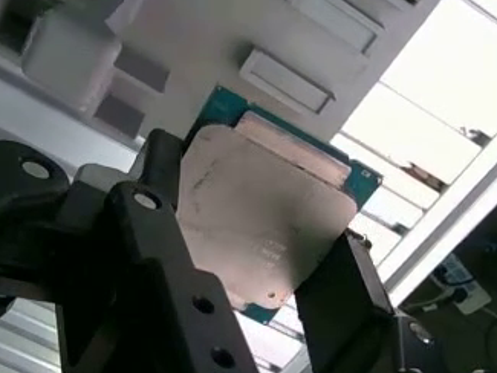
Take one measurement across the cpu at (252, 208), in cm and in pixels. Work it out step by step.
True size ≈ 4.2 cm
Edge pixels: (181, 166), (326, 252)
Apparent size = sqrt((326 - 181)^2 + (252 - 166)^2) = 169 px
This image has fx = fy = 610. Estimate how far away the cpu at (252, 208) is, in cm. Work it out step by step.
Depth = focal length * true size / apparent size = 610 * 4.2 / 169 = 15.2 cm
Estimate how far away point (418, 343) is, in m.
0.116
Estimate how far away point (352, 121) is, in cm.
38.0
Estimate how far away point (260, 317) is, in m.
0.164
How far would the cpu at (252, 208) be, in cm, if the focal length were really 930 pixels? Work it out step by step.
Depth = focal length * true size / apparent size = 930 * 4.2 / 169 = 23.1 cm
